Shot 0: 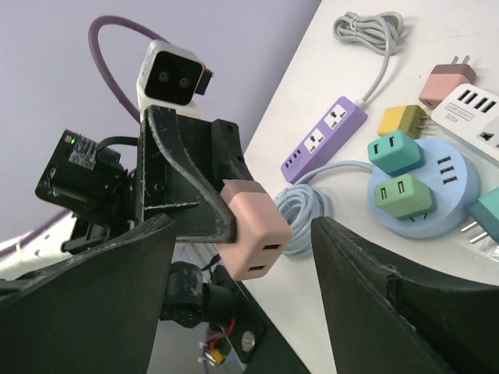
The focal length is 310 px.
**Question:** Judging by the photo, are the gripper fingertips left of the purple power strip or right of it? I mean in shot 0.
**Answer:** left

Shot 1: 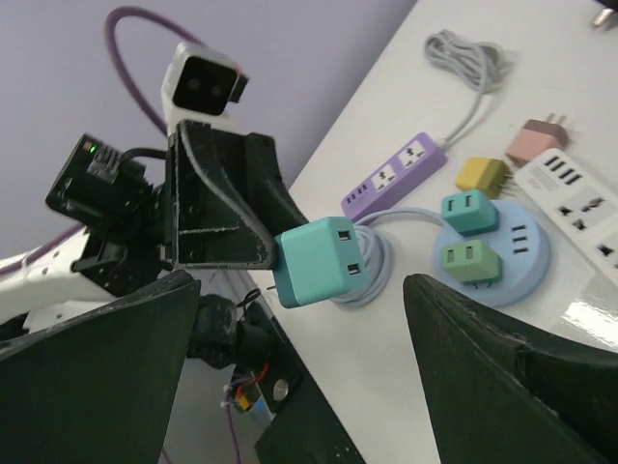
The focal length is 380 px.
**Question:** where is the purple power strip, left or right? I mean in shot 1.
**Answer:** right

